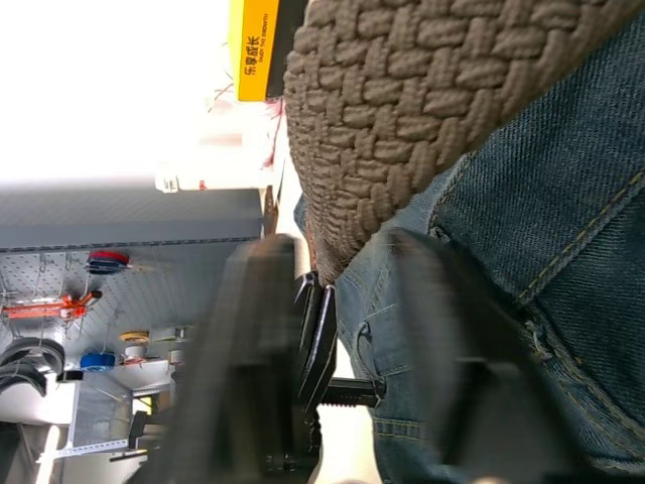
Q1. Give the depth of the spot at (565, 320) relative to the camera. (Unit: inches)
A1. 5.4 in

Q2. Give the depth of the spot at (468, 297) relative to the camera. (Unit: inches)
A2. 2.8 in

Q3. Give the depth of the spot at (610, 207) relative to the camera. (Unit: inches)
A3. 4.7 in

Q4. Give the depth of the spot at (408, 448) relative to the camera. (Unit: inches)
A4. 9.7 in

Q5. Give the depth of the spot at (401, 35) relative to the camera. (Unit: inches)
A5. 2.5 in

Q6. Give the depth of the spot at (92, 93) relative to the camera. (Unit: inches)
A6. 28.3 in

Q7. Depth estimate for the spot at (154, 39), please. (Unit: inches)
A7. 25.0 in

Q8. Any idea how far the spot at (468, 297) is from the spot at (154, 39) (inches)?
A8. 28.1 in

